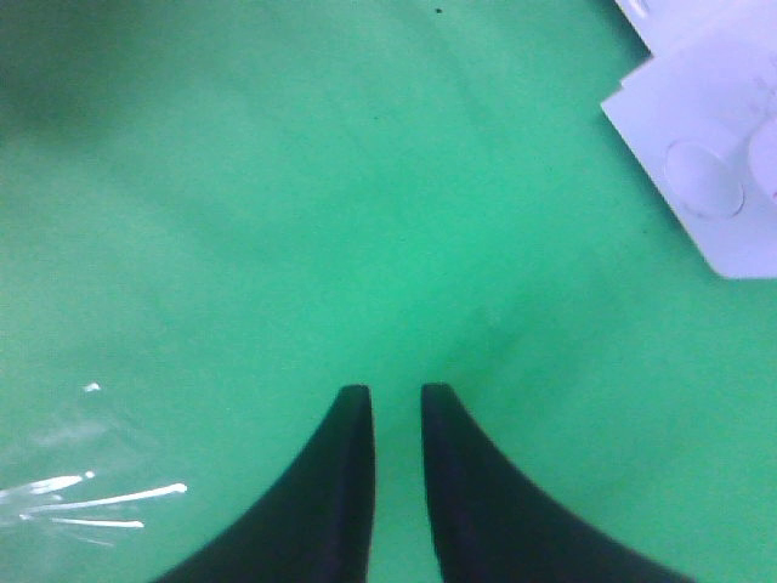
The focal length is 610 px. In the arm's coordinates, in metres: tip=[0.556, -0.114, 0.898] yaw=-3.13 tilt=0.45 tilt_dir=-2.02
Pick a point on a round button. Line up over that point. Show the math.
Round button: pixel (702, 181)
Where the gripper would land: (312, 353)
Offset right in the picture: about 0.136 m
Offset up in the picture: about 0.067 m
Picture right, in the arm's axes = (cos(yaw), sin(yaw)) = (cos(-3.13), sin(-3.13)) = (-1.000, -0.012)
Picture up, in the arm's axes = (-sin(yaw), cos(yaw)) = (0.012, -1.000)
Move = offset right * picture right + offset up * picture up = 0.136 * (-1.000, -0.012) + 0.067 * (0.012, -1.000) = (-0.135, -0.069) m
New position = tip + move = (0.556, -0.114) + (-0.135, -0.069) = (0.421, -0.183) m
Length of the move = sqrt((-0.135)^2 + (-0.069)^2) = 0.152 m
Already lined up (within 0.02 m)? 0.152 >= 0.02, so no
